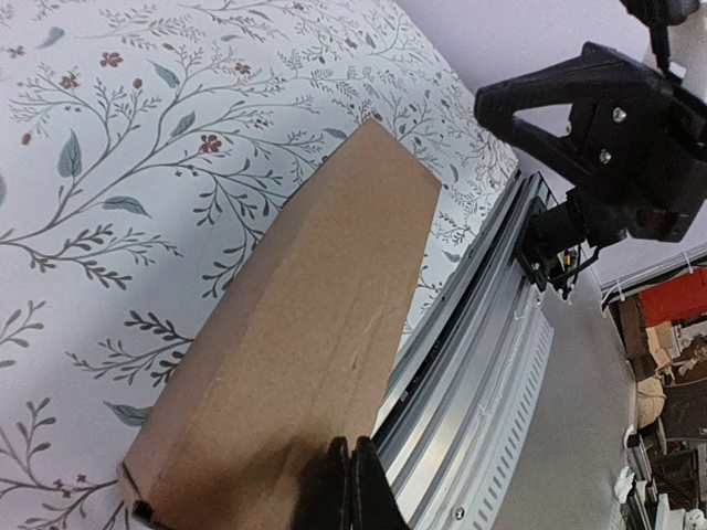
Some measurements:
### Does point 350,402 fall at a range of less than 7 centimetres from the camera? (yes/no)
no

### Straight-line distance, point 227,407 to point 620,147?
17.8 centimetres

### how far away is point 97,306 from the camera in this shot
14.7 centimetres.

### At what distance from the camera does point 227,407 appear?
Roughly 8.3 centimetres from the viewpoint.

### which is nearer, point 268,273 or point 102,257
Going with point 268,273.

